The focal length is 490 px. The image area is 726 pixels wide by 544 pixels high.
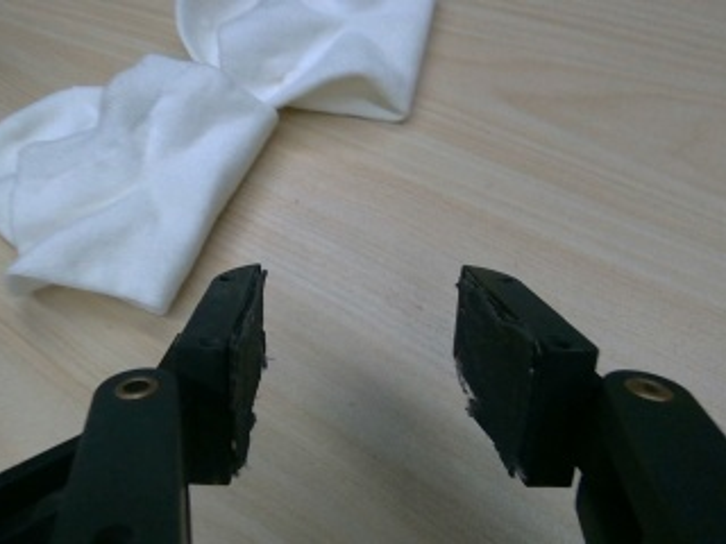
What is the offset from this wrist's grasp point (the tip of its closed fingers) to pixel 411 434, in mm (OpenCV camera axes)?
(14, 35, 14)

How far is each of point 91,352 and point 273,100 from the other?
0.341ft

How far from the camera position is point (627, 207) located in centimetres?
16.2

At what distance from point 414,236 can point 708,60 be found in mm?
138

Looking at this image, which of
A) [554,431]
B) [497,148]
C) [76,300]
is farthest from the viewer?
[497,148]

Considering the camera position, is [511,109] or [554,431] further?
[511,109]

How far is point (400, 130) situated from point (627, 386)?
0.432 feet

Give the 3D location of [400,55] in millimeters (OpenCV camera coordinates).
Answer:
(13, -80, 183)

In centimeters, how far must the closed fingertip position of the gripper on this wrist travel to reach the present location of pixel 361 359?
3.0

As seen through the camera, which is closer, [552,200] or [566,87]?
[552,200]

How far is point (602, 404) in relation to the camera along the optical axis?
6.8 cm

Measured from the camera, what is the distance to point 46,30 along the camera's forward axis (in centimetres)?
22.0

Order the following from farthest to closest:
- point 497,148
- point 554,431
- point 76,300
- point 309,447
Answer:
1. point 497,148
2. point 76,300
3. point 309,447
4. point 554,431

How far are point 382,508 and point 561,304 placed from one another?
2.93 inches

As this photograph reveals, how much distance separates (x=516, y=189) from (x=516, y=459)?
10.9 centimetres

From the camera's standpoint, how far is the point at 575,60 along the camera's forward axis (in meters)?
0.198

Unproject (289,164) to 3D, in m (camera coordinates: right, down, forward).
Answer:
(-0.026, -0.038, 0.173)

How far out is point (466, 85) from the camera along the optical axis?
0.631 feet

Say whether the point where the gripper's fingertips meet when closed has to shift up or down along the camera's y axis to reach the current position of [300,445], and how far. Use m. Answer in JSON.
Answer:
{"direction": "down", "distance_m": 0.038}

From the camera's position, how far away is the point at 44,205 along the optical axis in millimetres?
155

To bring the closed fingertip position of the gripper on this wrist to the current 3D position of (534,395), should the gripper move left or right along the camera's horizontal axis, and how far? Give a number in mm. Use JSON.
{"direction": "right", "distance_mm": 25}

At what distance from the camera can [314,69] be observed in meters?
0.176

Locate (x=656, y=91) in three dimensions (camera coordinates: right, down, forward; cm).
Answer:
(10.6, -6.5, 18.8)

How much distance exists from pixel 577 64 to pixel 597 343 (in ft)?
0.381

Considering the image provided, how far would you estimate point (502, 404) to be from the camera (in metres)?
0.081

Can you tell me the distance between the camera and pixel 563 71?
19.5cm

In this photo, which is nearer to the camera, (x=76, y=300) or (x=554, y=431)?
(x=554, y=431)
